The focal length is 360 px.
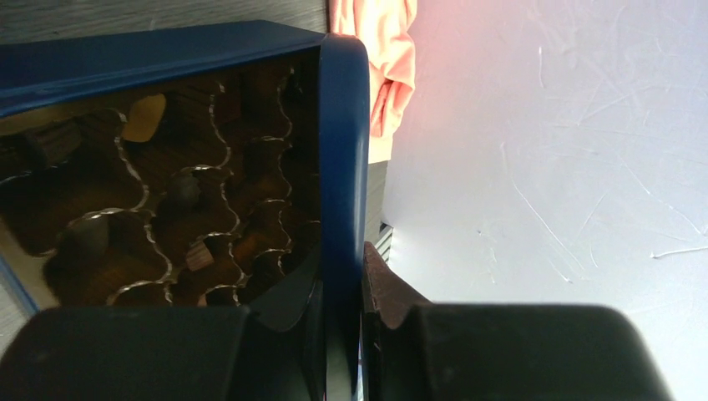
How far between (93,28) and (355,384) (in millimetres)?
177

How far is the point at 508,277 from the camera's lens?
507mm

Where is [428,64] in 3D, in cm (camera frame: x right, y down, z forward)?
(8.9, -15.9, 40.7)

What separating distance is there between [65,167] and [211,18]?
0.108m

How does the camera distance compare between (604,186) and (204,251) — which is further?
(604,186)

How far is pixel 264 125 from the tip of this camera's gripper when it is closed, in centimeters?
9.3

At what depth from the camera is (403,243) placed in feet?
1.975

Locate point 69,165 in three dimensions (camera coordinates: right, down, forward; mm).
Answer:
(-111, -16, 142)

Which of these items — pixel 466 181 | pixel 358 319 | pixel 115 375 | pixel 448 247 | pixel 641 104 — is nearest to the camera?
pixel 115 375

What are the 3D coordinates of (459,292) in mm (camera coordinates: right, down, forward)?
(178, 142, 583)

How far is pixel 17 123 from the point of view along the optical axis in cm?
9.9

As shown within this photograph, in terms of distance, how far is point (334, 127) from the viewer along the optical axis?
0.087 metres

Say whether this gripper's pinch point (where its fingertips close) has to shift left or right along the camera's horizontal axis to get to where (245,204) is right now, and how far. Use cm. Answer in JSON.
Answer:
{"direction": "left", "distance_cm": 5.8}

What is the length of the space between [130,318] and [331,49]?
7.7cm

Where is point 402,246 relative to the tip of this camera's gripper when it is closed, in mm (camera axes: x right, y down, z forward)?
(92, 52, 458)

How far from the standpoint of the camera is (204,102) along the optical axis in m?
0.162

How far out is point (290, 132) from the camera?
202 mm

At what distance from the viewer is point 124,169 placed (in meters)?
0.139

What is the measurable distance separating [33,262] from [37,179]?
0.129 ft

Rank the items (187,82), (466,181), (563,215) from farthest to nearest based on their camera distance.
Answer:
(466,181) > (563,215) > (187,82)

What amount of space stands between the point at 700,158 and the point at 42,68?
44.8 cm

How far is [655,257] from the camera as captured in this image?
14.78 inches

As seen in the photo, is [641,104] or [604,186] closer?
[641,104]

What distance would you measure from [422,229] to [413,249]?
51 millimetres

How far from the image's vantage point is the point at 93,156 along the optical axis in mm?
143

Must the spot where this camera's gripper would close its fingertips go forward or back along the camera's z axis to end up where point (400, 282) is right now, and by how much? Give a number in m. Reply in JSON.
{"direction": "back", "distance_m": 0.052}
